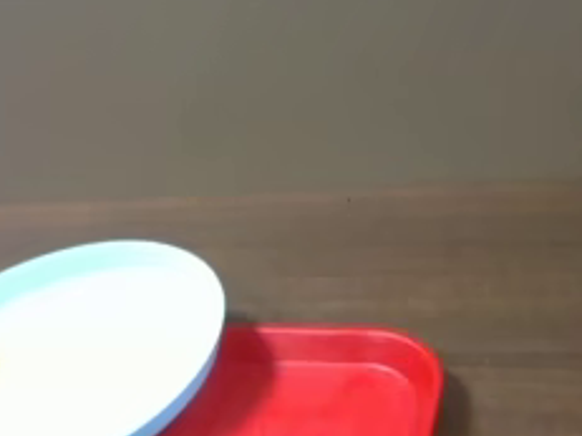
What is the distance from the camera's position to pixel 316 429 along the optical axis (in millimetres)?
392

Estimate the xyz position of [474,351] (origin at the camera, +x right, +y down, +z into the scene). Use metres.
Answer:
(0.099, 0.071, 0.427)

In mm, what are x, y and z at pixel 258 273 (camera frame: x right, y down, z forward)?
(-19, 36, 548)

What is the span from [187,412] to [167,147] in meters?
0.30

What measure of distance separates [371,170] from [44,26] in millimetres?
273

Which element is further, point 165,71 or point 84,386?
point 165,71

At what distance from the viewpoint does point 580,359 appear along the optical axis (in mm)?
403

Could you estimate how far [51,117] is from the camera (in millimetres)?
687

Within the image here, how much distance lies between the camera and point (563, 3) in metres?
0.54

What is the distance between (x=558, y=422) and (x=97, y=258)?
11.71 inches

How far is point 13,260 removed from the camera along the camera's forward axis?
2.070 feet

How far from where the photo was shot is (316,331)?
44.6 cm

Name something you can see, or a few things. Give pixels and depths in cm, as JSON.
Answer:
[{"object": "tray", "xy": [346, 419], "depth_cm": 39.6}]

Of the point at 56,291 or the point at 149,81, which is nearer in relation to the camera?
the point at 56,291

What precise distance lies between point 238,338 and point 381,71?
24.0 cm

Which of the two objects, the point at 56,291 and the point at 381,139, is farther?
the point at 381,139

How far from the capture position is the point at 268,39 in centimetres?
60.8

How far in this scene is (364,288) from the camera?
507 mm
